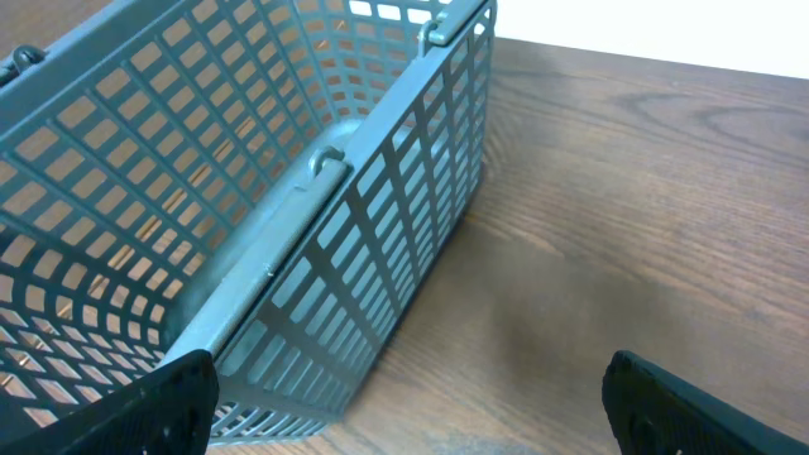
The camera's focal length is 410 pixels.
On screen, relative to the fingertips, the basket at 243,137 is higher.
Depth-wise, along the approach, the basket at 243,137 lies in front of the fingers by 15 in.
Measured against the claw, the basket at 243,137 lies left.
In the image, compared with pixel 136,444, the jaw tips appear higher.
